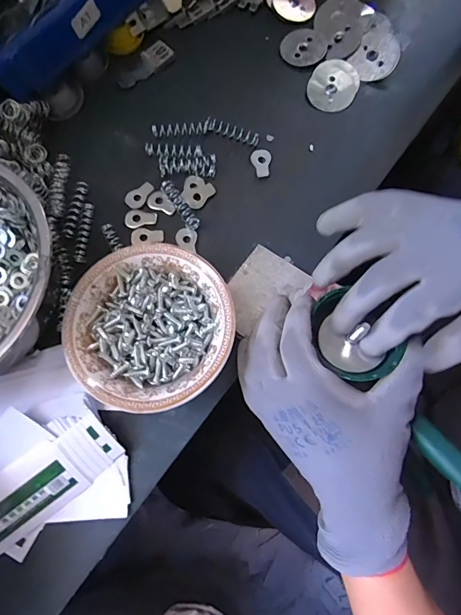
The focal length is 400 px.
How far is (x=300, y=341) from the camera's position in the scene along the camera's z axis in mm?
254

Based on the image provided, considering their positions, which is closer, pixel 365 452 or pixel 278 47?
pixel 365 452

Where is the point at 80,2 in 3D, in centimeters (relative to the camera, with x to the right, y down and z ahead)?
(-13.0, -26.3, 34.0)

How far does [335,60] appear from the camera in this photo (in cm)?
39.1

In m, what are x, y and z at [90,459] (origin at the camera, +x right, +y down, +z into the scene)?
(-0.103, 0.111, 0.290)

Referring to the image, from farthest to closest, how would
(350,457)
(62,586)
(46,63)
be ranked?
(46,63) → (62,586) → (350,457)

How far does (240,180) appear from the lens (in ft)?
1.20

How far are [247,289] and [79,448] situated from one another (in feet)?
0.58

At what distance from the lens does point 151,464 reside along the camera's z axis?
11.83 inches

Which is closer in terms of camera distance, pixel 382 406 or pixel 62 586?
pixel 382 406

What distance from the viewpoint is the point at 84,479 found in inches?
11.46

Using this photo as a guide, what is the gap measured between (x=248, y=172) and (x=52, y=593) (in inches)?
14.45

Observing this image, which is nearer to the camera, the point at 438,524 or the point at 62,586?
the point at 62,586

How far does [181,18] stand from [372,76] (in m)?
0.21

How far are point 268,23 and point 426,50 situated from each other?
0.539ft

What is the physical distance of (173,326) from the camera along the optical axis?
300mm

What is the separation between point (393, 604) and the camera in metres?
0.24

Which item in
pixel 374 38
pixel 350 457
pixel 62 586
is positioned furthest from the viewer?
pixel 374 38

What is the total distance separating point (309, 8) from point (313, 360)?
387 millimetres

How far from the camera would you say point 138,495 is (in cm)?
29.4

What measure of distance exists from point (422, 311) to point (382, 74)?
0.917 ft

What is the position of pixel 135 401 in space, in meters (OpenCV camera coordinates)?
(-0.065, 0.065, 0.271)

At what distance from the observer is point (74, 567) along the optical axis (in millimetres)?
283
